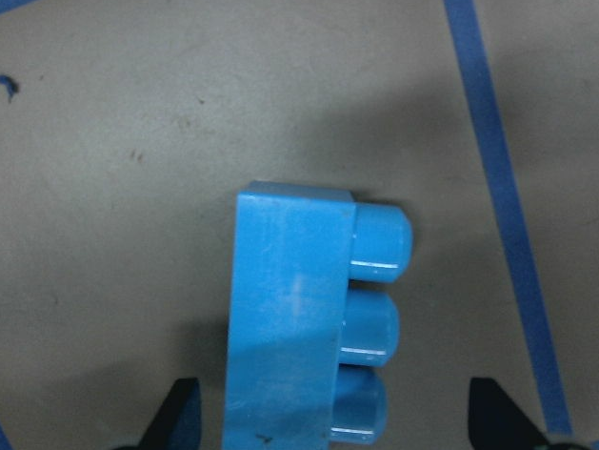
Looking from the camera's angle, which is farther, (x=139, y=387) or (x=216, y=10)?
(x=139, y=387)

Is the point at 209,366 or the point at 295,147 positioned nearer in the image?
the point at 295,147

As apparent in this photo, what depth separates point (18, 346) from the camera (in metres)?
0.188

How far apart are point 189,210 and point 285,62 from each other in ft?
0.217

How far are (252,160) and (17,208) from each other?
3.76 inches

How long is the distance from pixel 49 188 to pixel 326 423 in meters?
0.137

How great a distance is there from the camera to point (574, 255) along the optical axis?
0.168 m

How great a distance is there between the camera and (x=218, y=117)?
164mm

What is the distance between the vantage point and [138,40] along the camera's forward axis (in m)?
0.159

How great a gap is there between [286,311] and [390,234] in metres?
0.043

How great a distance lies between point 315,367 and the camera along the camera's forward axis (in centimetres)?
15.1

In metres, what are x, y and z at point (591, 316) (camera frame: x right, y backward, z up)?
(0.116, -0.173, -0.036)

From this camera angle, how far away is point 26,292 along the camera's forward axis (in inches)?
7.17

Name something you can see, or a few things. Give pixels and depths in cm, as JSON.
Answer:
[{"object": "block", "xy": [291, 330], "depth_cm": 14.8}]

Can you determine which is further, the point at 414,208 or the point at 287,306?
the point at 414,208

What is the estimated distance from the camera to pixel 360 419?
0.519 feet

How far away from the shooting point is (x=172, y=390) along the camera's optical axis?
13.5 centimetres

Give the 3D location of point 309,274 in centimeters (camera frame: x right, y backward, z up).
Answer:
(0.3, -14.4, -1.6)
